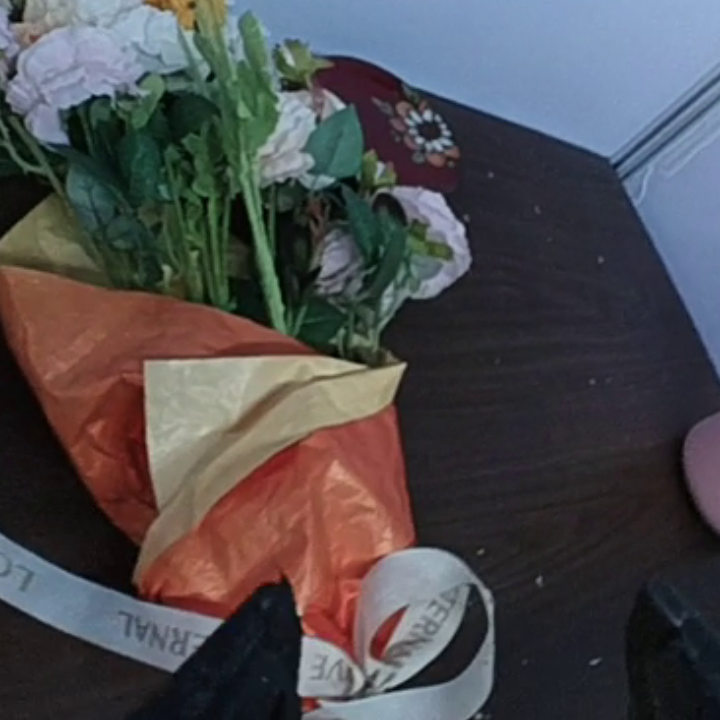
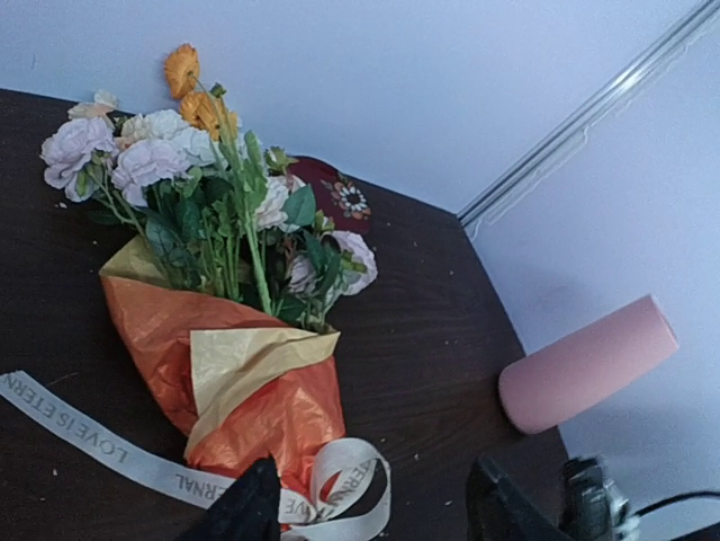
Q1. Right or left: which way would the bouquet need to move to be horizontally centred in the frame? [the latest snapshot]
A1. Right

